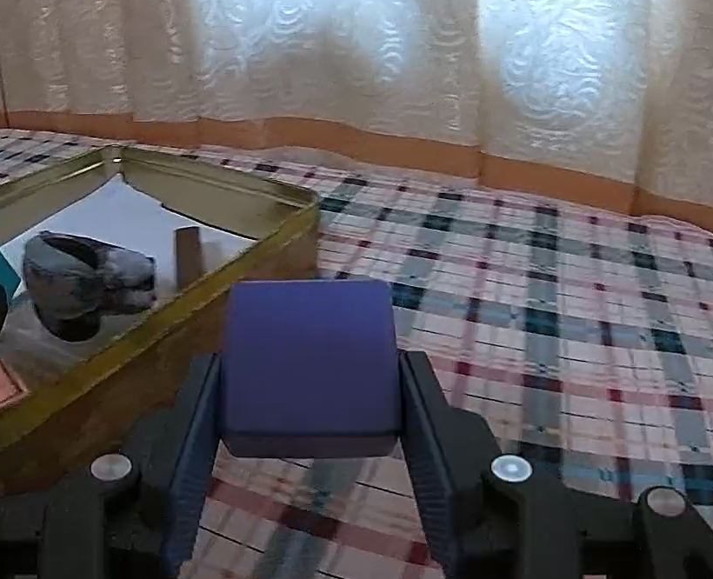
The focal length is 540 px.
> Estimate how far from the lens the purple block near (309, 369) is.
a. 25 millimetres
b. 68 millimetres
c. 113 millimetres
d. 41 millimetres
c.
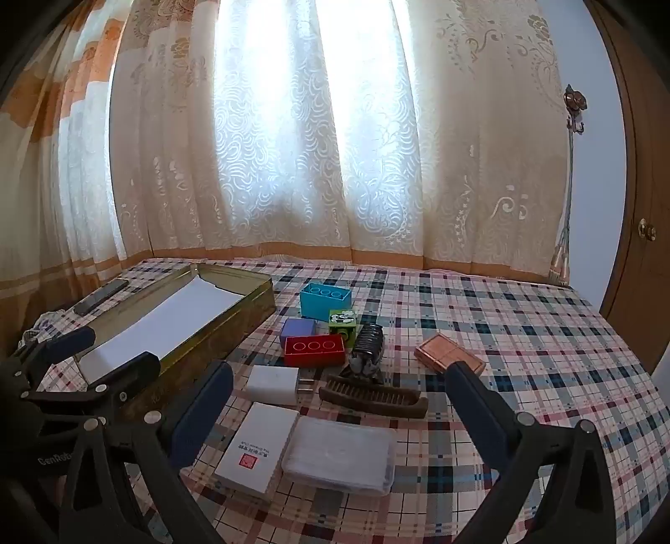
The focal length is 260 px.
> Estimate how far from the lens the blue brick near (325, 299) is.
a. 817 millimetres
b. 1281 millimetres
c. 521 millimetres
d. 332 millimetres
d.
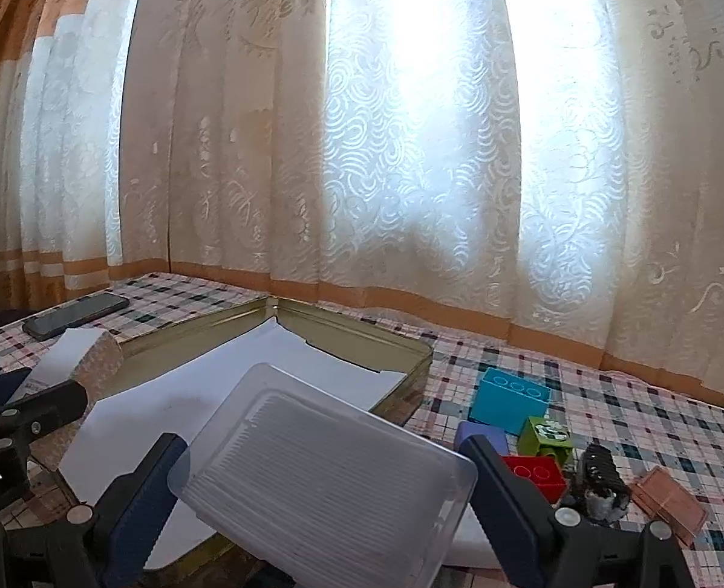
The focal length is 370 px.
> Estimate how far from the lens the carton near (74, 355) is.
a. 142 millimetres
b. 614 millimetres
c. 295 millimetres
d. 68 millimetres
a.
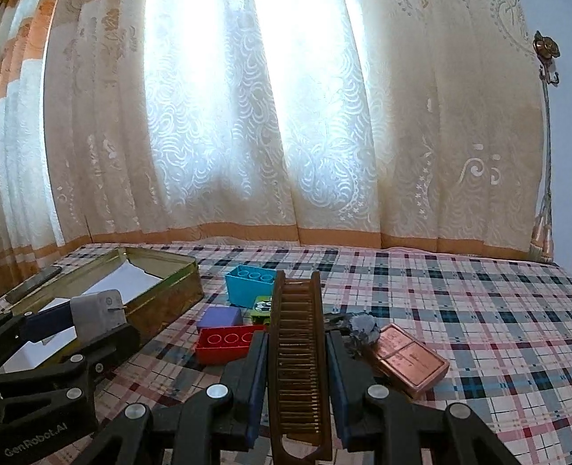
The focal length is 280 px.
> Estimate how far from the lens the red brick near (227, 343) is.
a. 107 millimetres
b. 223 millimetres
b.
